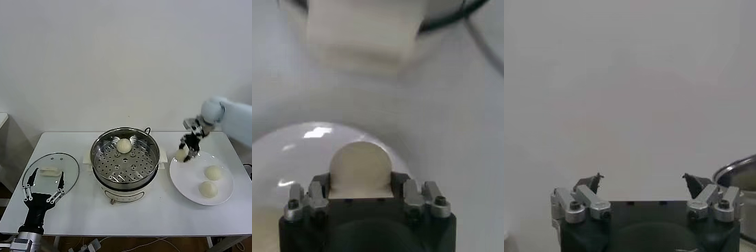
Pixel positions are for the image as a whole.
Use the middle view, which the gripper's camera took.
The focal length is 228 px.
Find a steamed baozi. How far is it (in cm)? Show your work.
Location: (361, 169)
Opposite edges: (329, 169), (392, 169)
Size in the image = 392 - 329 = 63 px
Physical size ~ 6.4 cm
Depth = focal length * physical size / size in the image = 228 * 6.4 / 63 = 23.2 cm
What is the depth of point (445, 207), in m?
0.154
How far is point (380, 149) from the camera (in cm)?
23.9
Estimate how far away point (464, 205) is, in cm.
37.4
